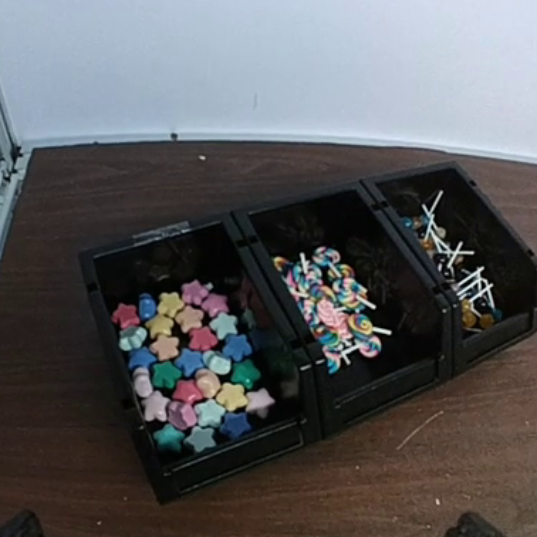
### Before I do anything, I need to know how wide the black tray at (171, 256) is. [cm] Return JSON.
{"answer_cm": 11.7}

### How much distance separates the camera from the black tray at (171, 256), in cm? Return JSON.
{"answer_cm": 36.7}

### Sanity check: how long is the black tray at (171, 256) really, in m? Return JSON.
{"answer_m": 0.181}

